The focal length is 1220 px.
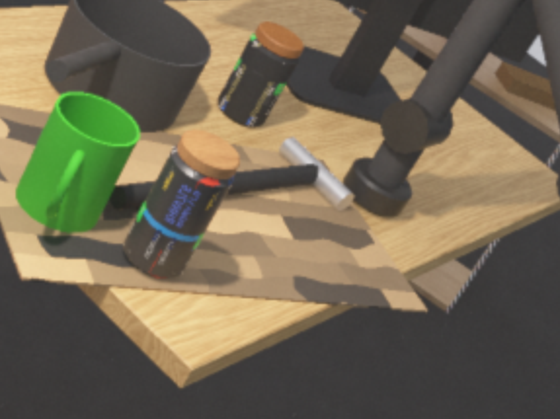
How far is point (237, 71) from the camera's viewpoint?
150.5 centimetres

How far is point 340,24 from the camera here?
6.559 feet

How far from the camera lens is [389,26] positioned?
1.701 metres

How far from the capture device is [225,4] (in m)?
1.829

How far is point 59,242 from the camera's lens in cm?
114.8

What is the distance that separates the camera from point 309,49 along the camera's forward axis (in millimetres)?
1815

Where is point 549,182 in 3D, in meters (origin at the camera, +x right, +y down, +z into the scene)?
(0.416, -0.042, 1.872)

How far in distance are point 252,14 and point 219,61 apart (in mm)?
221

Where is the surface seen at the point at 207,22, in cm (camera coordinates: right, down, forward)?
(-10.3, -26.8, 174.3)

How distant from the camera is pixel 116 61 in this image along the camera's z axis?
4.357 ft

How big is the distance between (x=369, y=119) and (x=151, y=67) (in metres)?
0.476

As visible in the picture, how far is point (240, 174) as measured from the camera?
1364 millimetres

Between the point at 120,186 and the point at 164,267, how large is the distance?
11.5cm
